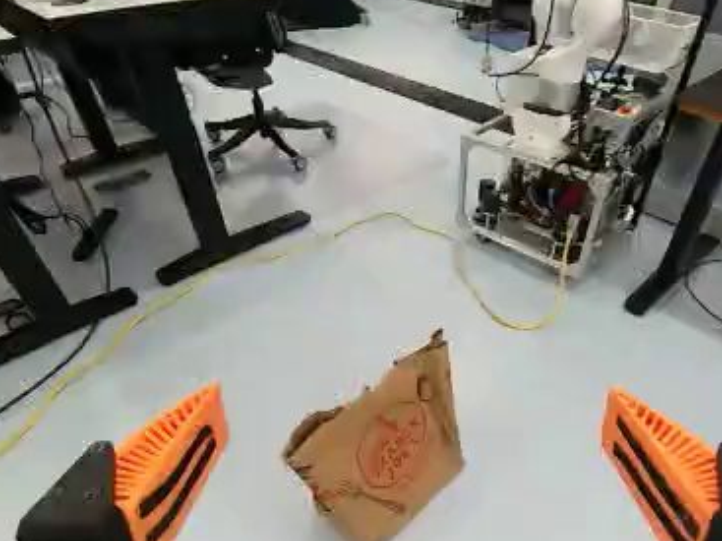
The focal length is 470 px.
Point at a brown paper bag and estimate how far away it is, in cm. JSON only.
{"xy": [372, 459], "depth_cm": 88.9}
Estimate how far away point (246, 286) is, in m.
1.549
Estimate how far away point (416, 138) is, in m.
2.453
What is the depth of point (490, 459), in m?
1.092
